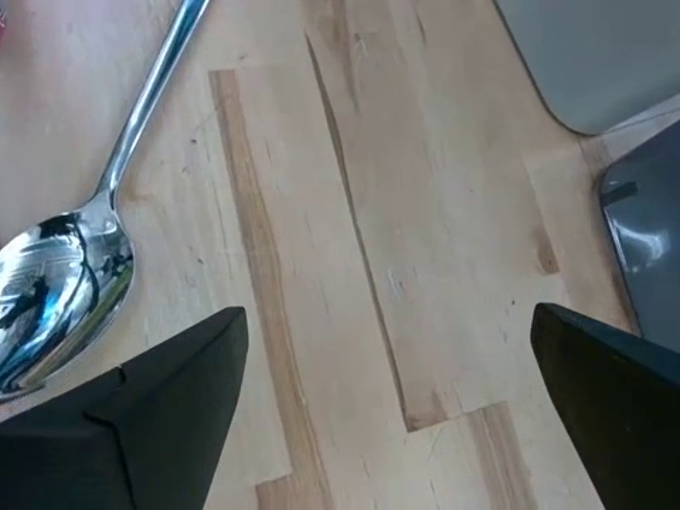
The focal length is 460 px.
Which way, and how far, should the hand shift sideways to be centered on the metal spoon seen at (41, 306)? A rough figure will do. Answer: Left by 10 centimetres
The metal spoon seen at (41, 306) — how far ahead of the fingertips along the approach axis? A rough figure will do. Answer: ~2 centimetres
